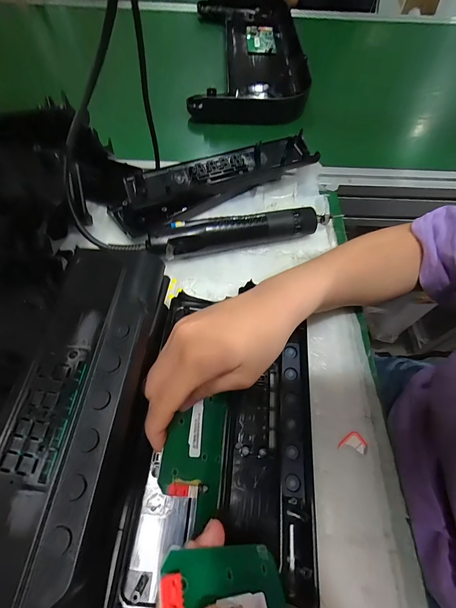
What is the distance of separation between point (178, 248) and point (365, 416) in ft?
0.811

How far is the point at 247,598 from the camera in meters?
0.159

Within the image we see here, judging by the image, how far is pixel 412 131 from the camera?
3.988ft

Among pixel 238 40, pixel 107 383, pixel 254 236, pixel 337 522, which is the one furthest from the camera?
pixel 238 40

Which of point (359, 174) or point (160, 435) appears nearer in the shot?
point (160, 435)

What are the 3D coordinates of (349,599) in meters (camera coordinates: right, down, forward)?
(0.086, 0.207, 0.212)

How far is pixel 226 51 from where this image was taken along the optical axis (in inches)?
25.37

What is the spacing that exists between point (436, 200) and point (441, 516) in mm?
413

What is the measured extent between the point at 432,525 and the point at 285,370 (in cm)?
22.3

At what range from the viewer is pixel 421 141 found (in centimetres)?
125.5

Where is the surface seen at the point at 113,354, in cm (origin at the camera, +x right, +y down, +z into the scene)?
(-7.2, 3.2, 18.8)

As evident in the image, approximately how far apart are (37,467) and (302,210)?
338 mm

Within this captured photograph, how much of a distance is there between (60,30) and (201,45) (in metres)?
0.403

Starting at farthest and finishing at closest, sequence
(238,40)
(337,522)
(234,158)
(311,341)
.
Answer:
(238,40) > (234,158) > (311,341) > (337,522)

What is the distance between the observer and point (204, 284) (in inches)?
13.06

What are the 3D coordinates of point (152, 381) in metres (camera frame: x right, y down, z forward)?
(-0.053, 0.054, 0.211)

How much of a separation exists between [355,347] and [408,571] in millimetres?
174

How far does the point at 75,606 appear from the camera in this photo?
0.474 ft

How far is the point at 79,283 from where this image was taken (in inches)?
8.40

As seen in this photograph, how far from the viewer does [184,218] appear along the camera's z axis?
38.2 cm

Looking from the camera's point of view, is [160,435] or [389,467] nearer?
[160,435]

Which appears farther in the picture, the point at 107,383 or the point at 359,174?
the point at 359,174

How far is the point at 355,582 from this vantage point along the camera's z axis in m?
0.217
